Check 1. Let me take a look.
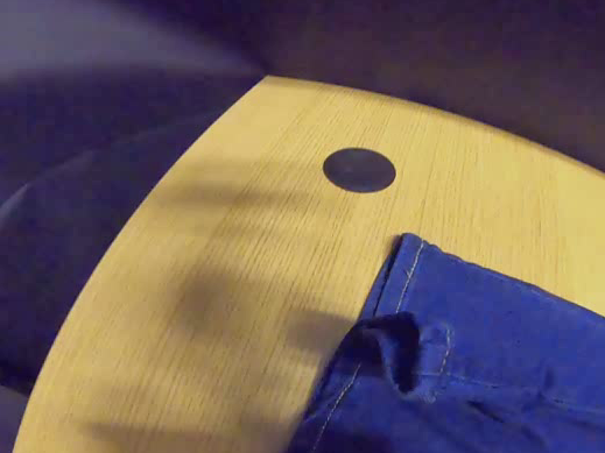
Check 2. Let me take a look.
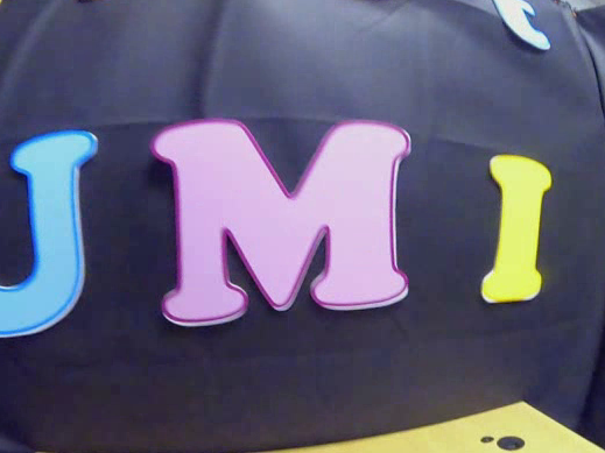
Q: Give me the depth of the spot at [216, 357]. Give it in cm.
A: 48.2 centimeters.
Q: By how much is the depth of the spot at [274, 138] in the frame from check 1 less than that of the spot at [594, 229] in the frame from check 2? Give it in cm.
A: 27.7 centimeters.
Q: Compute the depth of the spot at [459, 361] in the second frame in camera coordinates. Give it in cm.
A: 54.7 centimeters.
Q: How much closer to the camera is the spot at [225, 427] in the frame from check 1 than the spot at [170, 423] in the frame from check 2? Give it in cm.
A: 30.1 centimeters.
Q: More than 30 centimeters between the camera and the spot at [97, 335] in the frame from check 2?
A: Yes.
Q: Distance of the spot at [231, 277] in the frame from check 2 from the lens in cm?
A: 47.4 centimeters.
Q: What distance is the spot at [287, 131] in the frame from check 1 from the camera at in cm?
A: 32.3 centimeters.
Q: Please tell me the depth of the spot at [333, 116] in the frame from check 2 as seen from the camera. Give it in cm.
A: 50.0 centimeters.
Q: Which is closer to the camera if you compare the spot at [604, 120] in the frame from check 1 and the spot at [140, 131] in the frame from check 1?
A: The spot at [604, 120] in the frame from check 1.
